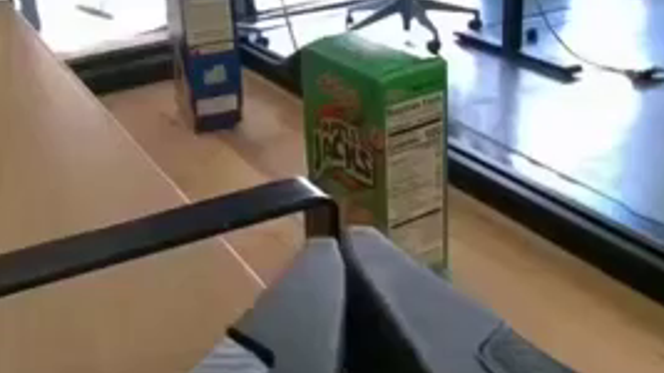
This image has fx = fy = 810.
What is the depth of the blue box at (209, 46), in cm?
65.3
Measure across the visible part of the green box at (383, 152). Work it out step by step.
Physical span ≈ 7.5 cm
Endpoints: (310, 154), (445, 152)
Apparent span = √((445 − 310)² + (154 − 152)²) = 135 px
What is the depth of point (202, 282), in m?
0.17
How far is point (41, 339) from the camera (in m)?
0.16
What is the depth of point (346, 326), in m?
0.09
